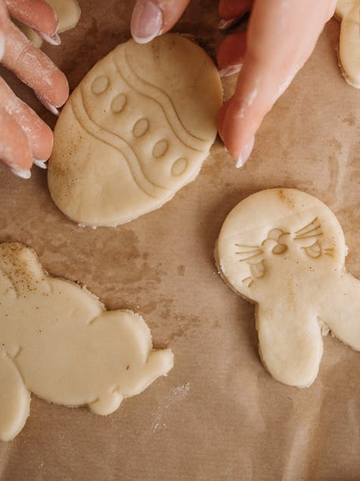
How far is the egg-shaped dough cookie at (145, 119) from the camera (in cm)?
45.9
